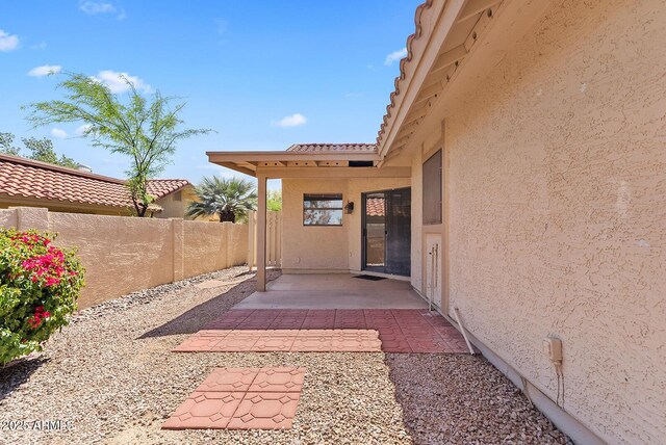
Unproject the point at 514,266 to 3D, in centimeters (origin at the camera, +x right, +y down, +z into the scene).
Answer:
(219, 53, 385)

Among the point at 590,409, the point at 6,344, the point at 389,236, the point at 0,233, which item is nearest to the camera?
the point at 590,409

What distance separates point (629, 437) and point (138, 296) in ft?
32.8

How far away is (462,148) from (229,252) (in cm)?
1287

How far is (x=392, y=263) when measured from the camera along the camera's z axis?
11281mm

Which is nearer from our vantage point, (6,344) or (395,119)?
(6,344)

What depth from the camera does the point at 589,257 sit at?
2.69 m

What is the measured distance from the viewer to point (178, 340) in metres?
5.57

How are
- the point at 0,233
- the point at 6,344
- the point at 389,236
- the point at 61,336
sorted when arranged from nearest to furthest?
the point at 6,344, the point at 0,233, the point at 61,336, the point at 389,236

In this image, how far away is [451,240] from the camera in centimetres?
619

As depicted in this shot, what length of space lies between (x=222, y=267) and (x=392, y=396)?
41.9ft

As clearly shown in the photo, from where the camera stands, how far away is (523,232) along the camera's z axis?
3654 millimetres

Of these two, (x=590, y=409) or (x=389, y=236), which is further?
(x=389, y=236)

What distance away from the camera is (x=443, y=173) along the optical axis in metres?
6.45

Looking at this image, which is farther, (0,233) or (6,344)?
(0,233)

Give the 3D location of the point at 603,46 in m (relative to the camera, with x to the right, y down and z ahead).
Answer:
(2.17, -1.42, 2.57)

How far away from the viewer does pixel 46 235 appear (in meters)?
5.46

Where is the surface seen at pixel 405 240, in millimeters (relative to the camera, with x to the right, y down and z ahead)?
(2442, 615, 10789)

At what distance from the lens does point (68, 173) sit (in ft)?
53.0

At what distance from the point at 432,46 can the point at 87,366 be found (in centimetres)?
618

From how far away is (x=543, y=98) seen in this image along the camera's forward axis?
10.8 feet

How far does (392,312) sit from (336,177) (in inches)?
171

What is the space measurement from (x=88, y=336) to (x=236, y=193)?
15.5 meters
